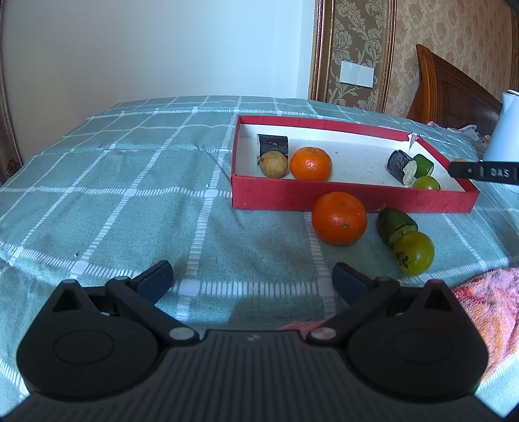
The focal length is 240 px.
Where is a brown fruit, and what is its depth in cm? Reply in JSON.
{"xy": [273, 164], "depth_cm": 23.8}
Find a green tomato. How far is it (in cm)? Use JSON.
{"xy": [415, 253], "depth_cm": 14.0}
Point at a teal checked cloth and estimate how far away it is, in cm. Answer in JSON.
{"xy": [129, 194], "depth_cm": 22.3}
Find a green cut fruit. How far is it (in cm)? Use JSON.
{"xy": [395, 224], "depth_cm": 16.8}
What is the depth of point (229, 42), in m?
0.70
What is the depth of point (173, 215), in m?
0.20
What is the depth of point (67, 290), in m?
0.07
